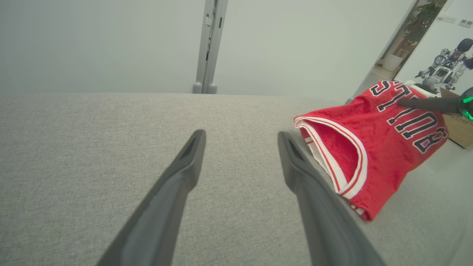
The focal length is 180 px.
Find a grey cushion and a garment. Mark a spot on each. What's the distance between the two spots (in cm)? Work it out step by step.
Grey cushion: at (91, 145), depth ≈ 23.4 cm
Garment: at (371, 137), depth ≈ 29.8 cm
Difference in the image plane ≈ 42.4 cm
Depth difference = 29.8 - 23.4 = 6.4 cm
Total distance = √(difference in the image plane² + depth difference²) = √(42.4² + 6.4²) = 42.9 cm
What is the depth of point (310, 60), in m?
0.909
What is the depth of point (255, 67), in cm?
82.2
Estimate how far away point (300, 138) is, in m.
0.368
